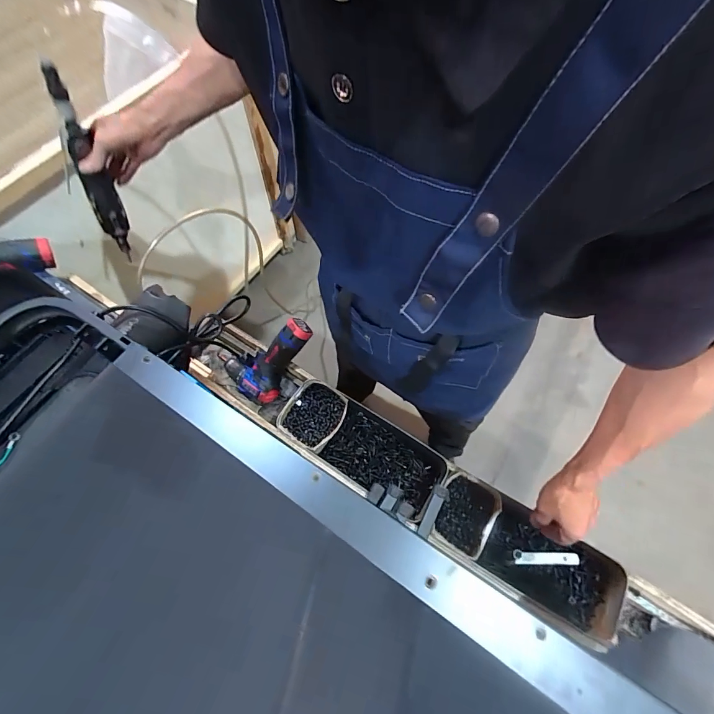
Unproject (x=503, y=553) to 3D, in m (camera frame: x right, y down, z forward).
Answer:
(0.254, 0.342, 0.660)

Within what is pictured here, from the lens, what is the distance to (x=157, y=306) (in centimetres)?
57.2

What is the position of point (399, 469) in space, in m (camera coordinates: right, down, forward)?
(0.083, 0.218, 0.738)

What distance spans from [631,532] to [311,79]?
5.637 ft

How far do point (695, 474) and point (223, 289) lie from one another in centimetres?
181.1

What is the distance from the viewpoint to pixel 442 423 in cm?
110.6

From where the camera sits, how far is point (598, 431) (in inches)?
17.72

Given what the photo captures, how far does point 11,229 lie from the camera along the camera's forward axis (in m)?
0.78

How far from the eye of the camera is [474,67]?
0.17m

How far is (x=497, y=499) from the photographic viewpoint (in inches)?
26.51

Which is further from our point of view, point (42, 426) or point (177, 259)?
point (177, 259)

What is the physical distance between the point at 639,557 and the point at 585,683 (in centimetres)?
131.4

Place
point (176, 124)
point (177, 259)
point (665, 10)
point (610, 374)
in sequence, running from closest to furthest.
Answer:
point (665, 10)
point (176, 124)
point (177, 259)
point (610, 374)

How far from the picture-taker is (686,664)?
40.2 cm

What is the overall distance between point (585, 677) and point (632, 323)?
0.33 metres

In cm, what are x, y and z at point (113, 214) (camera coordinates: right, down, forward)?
(-43.0, -25.2, 67.1)

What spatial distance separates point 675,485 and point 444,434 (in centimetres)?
93.5

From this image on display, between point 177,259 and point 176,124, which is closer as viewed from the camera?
point 176,124

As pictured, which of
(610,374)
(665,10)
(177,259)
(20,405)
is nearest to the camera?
(665,10)

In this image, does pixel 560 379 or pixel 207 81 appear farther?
pixel 560 379

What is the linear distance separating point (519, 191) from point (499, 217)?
0.063 ft

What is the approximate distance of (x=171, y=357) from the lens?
574 millimetres

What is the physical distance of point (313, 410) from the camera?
0.74 metres
